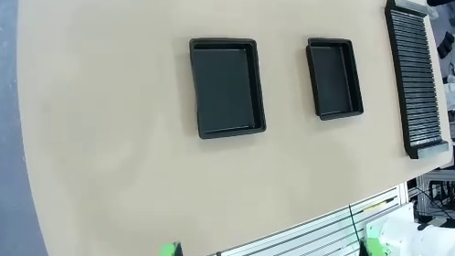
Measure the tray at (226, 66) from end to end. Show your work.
Actual size: about 19.1 cm
Endpoints: (222, 38), (232, 135)
Apparent size = sqrt((232 - 222)^2 + (135 - 38)^2) = 98 px
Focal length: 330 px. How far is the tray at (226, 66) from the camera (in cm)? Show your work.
Distance = focal length * actual size / apparent size = 330 * 19.1 / 98 = 64.3 cm
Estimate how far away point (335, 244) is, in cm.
95.0
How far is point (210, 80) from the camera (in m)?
0.628
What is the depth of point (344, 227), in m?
0.965
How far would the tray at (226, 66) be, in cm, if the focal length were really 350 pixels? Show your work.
Distance = focal length * actual size / apparent size = 350 * 19.1 / 98 = 68.2 cm
